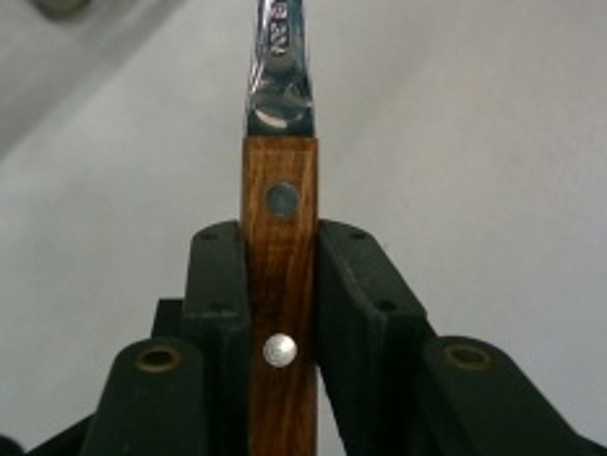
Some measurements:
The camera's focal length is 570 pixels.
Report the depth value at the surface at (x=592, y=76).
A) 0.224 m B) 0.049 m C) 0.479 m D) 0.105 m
A
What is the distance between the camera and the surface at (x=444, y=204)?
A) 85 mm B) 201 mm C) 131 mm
B
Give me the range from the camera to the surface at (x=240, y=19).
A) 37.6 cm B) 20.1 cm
B
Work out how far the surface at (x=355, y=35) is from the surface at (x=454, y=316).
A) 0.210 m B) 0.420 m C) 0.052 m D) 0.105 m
D
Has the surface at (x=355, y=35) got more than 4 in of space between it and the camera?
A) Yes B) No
A
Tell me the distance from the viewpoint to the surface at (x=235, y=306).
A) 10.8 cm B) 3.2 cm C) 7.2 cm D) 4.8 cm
C
